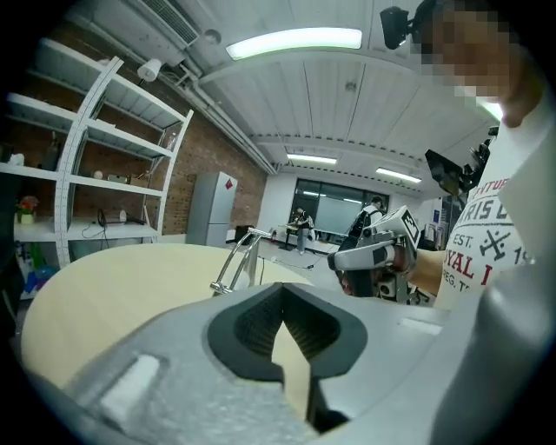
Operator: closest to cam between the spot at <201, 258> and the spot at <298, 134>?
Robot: spot at <201, 258>
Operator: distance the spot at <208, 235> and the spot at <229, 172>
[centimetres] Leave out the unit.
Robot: 163
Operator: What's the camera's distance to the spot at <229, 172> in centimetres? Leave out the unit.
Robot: 280
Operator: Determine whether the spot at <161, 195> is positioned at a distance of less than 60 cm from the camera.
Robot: No.
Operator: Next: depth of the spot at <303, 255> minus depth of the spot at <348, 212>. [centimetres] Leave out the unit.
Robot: -56
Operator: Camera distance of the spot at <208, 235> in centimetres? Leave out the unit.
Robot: 189
